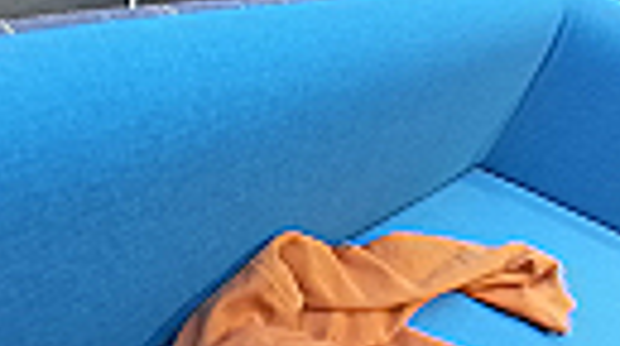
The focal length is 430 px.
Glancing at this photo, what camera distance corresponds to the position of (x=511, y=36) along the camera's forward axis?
623 mm

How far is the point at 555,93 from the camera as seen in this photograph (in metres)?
0.77

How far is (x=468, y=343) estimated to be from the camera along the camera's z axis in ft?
1.90

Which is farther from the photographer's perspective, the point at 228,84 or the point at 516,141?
the point at 516,141

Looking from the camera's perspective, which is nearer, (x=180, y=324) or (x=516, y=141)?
(x=180, y=324)

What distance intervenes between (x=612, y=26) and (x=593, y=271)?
0.41m

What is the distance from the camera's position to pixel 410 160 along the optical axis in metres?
0.63

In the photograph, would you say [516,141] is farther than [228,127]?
Yes

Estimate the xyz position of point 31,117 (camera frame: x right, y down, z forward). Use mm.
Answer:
(-165, -33, 255)

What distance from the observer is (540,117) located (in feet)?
2.60

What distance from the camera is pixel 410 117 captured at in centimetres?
54.7

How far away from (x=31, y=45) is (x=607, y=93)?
2.705ft

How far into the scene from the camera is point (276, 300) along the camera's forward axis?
447 mm

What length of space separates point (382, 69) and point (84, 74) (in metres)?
0.29

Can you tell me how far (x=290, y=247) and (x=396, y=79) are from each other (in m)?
0.22

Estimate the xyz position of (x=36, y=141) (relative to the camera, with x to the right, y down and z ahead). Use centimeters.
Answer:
(-16.4, -1.9, 25.8)

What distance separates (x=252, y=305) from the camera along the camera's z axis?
0.44 m

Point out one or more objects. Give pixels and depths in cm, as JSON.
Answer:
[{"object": "garment", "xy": [367, 333], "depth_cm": 48.9}]
